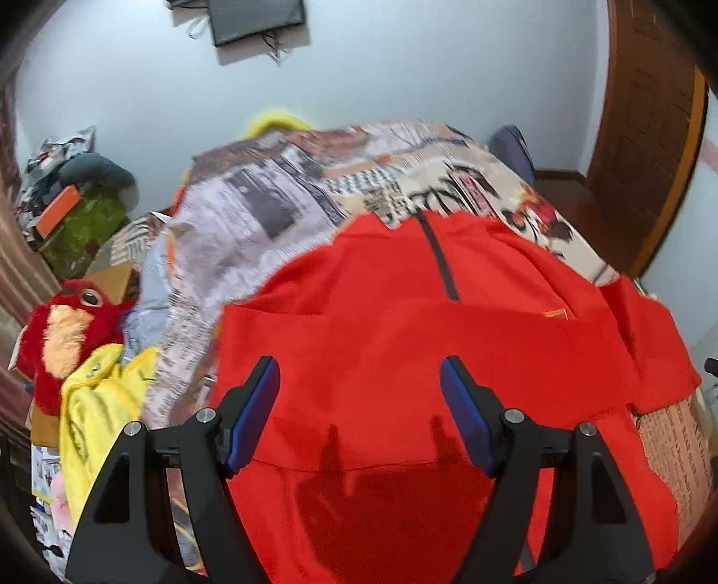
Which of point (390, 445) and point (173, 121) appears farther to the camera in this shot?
point (173, 121)

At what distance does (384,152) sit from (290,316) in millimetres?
420

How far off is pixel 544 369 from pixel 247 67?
1407 millimetres

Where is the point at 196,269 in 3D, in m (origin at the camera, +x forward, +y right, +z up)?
(0.401, -0.271, 0.035)

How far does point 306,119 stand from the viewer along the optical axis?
1.111 meters

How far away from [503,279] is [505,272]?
0.041 ft

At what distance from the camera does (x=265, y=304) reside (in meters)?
0.340

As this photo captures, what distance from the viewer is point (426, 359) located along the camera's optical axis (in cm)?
23.6

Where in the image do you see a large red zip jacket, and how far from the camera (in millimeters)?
(404,341), 250 millimeters

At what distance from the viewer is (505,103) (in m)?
1.127

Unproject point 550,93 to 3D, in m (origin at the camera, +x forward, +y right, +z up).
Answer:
(1.047, 1.162, 1.198)

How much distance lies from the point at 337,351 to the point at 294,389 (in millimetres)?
57

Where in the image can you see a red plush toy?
(62,324)

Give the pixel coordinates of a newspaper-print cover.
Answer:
[278, 210]

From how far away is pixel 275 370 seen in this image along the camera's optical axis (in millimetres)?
109

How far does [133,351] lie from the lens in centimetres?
35.3

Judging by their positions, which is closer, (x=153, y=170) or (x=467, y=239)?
(x=467, y=239)

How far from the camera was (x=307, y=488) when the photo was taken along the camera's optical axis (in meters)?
0.184

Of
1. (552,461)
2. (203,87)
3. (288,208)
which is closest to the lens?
(552,461)

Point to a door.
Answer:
(646, 134)

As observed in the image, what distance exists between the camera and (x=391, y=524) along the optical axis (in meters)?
0.151
